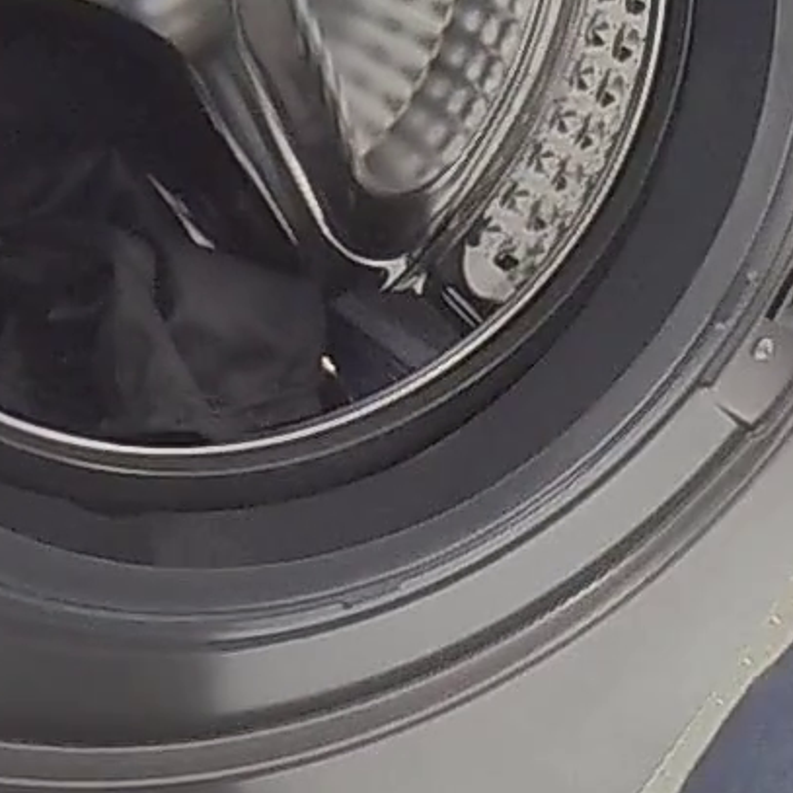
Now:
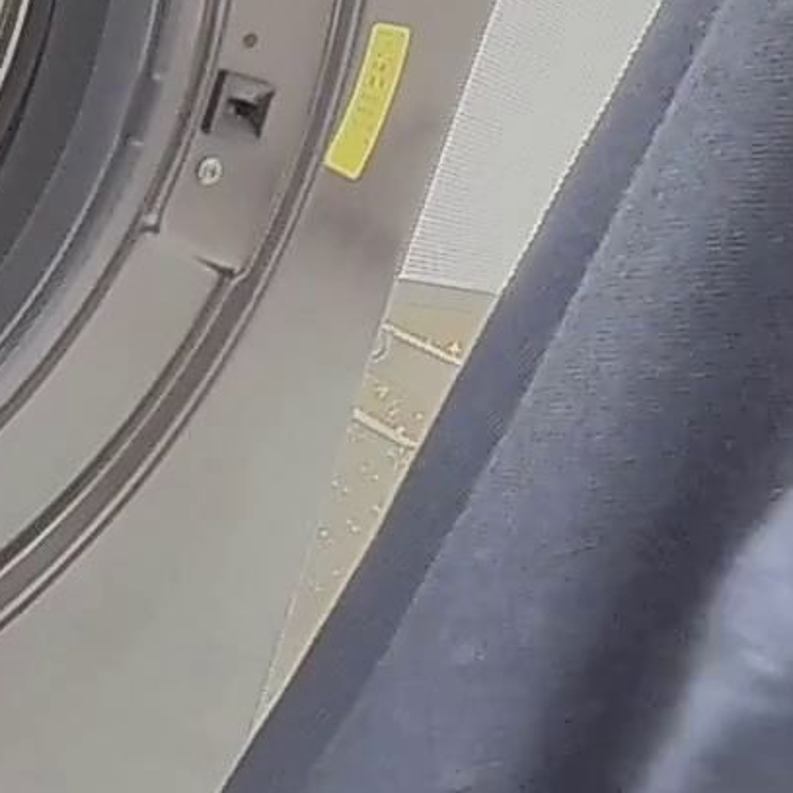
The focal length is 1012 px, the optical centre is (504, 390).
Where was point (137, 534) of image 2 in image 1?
[618, 627]
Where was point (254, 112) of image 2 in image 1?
out of view
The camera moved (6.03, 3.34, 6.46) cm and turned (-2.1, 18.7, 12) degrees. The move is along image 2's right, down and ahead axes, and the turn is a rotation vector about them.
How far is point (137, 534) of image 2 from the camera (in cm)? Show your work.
In image 1: (618, 627)
Lens distortion: too large to triangulate
Depth ≈ 34.2 cm
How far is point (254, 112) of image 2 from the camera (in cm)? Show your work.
In image 1: out of view, so can't triangulate
Depth ≈ 31.7 cm
